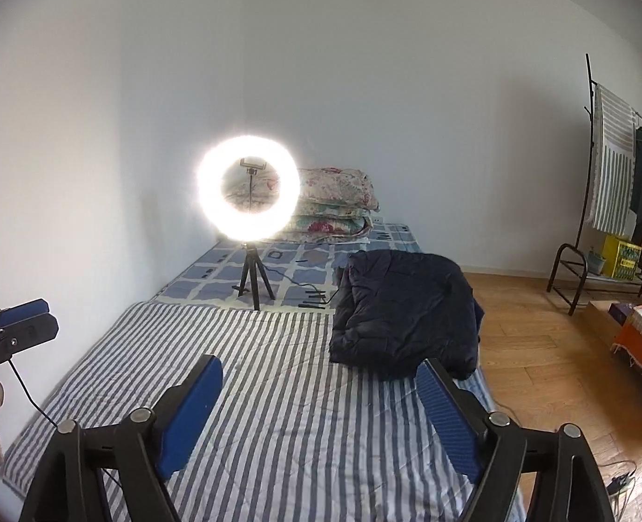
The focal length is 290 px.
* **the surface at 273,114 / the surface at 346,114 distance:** 0.44 m
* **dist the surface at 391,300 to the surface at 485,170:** 1.49 m
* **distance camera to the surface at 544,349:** 1.03 m
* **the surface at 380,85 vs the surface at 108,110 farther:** the surface at 380,85
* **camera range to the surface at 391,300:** 0.56 m
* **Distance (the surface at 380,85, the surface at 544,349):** 1.66 m
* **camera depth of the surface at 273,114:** 1.57 m
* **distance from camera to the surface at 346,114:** 1.53 m
